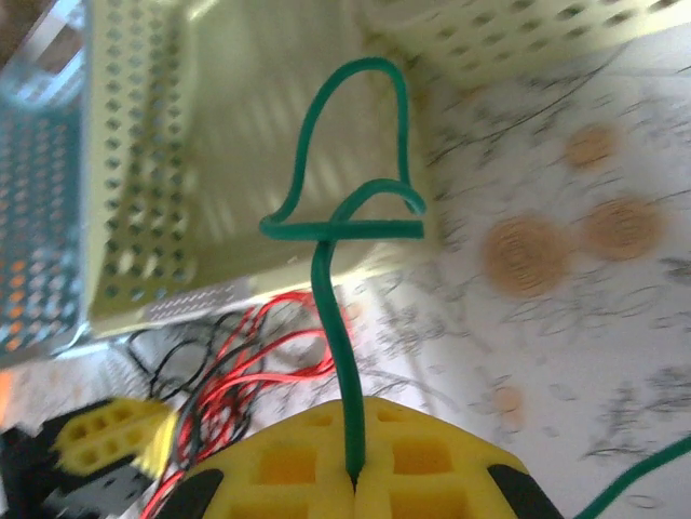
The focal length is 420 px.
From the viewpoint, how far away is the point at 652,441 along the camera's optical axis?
6.25 inches

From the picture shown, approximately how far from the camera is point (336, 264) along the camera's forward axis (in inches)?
5.95

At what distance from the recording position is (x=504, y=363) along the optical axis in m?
0.193

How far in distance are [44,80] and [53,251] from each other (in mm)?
174

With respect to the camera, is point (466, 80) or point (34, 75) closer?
point (466, 80)

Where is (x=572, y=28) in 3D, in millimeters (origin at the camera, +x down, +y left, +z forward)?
(-92, -90, 167)

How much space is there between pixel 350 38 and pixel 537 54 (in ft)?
0.291

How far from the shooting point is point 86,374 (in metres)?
0.411

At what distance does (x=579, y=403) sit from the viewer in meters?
0.174

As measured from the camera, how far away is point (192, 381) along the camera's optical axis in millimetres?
316

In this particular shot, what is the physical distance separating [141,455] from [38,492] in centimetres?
5.0

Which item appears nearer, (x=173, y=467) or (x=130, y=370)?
(x=173, y=467)

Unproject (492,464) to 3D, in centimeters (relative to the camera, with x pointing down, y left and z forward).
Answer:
(3.1, -2.2, 6.2)

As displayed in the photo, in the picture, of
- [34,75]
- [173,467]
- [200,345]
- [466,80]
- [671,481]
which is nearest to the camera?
[671,481]

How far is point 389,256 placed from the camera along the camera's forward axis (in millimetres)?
187

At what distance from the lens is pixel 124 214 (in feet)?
0.926

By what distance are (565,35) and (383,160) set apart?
3.79 inches

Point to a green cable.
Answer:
(333, 314)
